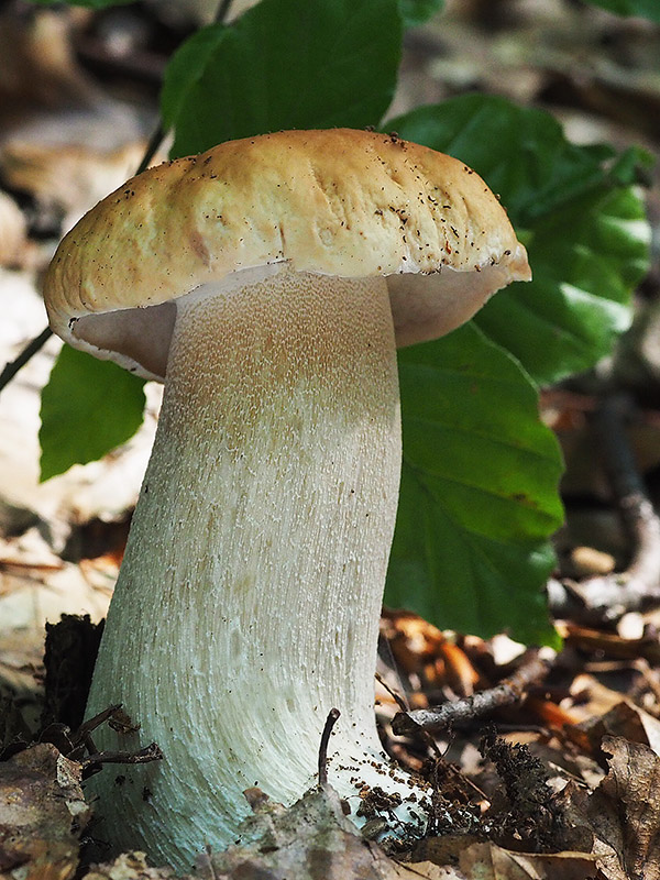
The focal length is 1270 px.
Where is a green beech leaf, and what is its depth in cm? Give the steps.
Position in the image: (473, 492)
Edge pixels: (464, 327), (484, 635)
Size in the image = √((484 - 464)² + (635 - 327)²) = 309 px
True size ≈ 7.4 cm
Depth = focal length × true size / size in the image = 1270 × 7.4 / 309 = 30.4 cm
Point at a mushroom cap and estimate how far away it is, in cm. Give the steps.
Position in the image: (288, 228)
Edge pixels: (51, 264), (503, 211)
Size in the image = √((503 - 51)² + (264 - 211)²) = 455 px
True size ≈ 8.0 cm
Depth = focal length × true size / size in the image = 1270 × 8.0 / 455 = 22.3 cm
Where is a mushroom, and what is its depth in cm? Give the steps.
Position in the image: (265, 454)
Edge pixels: (183, 867), (315, 135)
Size in the image = √((315 - 183)² + (867 - 135)²) = 744 px
True size ≈ 13.8 cm
Depth = focal length × true size / size in the image = 1270 × 13.8 / 744 = 23.6 cm
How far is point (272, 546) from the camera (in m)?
0.24
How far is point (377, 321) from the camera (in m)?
0.25
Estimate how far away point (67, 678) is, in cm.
26.2
